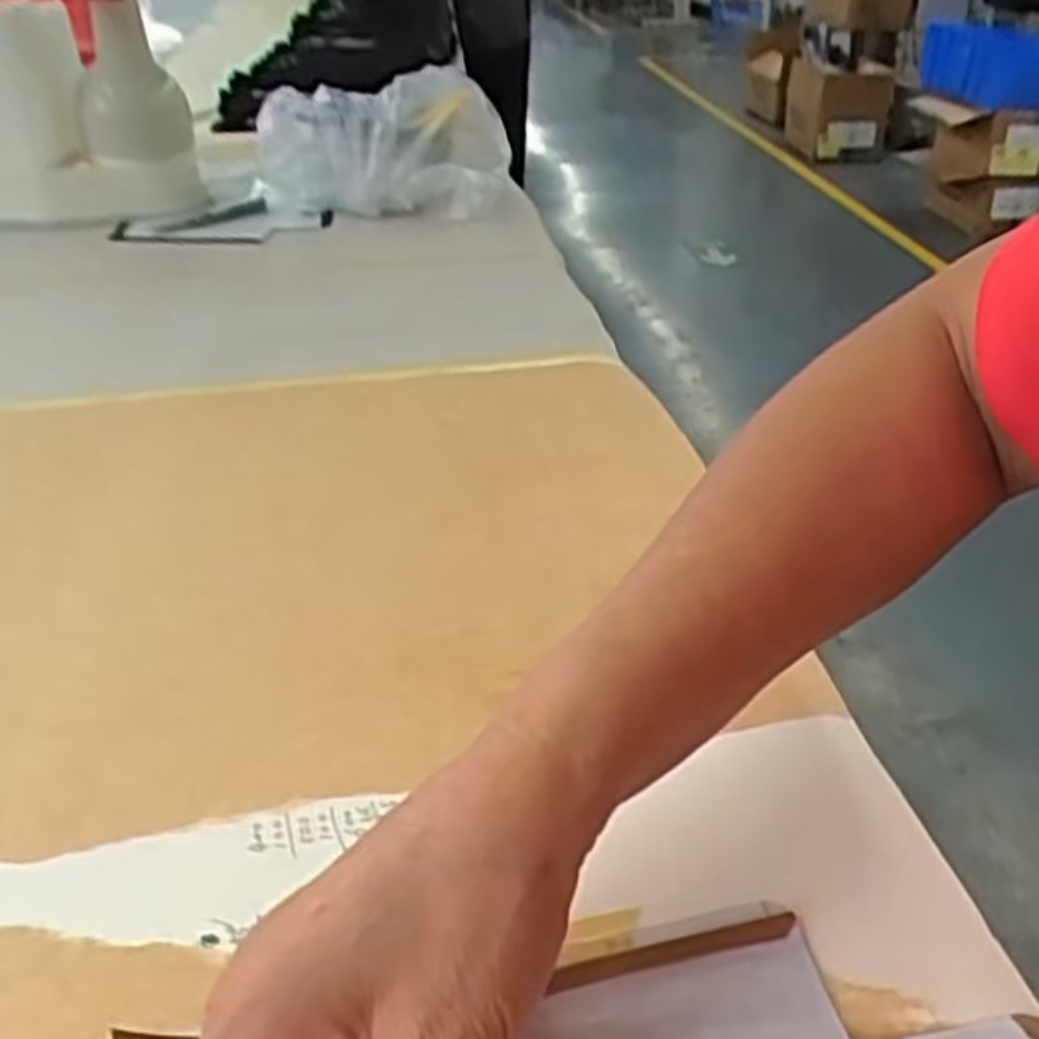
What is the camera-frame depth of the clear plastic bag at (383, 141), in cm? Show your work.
Edge pixels: (257, 156), (509, 143)
Physical span across the line of sight ≈ 21.8 cm
Span in pixels = √((509 − 257)² + (156 − 143)²) = 252 px
Focal length ≈ 1090 px
Distance = focal length × physical span ÷ span in pixels = 1090 × 21.8 ÷ 252 = 94.3 cm
